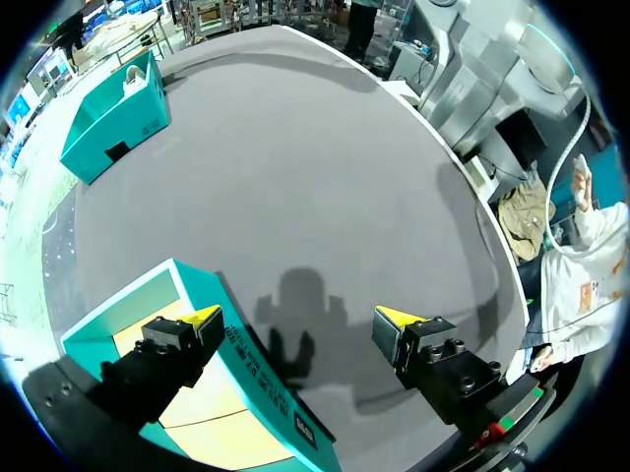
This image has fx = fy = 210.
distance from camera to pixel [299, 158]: 37.6 cm
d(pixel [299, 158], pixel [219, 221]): 18.7 cm
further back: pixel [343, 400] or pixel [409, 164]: pixel [409, 164]
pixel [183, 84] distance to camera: 43.2 cm
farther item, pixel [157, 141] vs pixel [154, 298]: pixel [157, 141]
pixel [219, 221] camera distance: 32.6 cm
